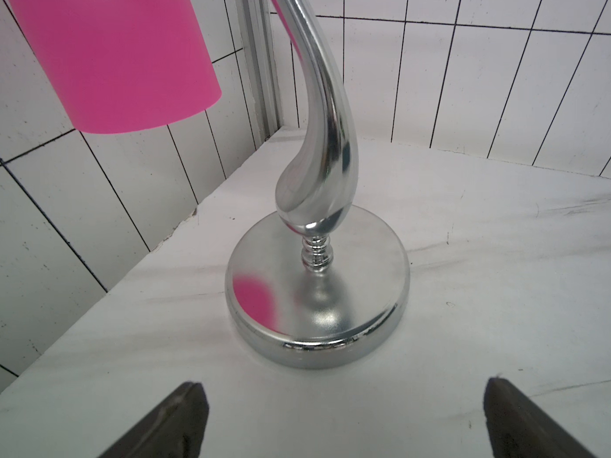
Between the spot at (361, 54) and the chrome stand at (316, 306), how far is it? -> 12.6 inches
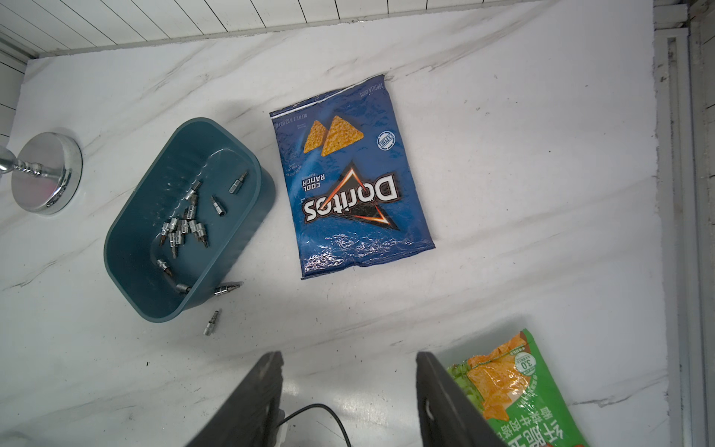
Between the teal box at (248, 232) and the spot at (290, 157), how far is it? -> 4.5 inches
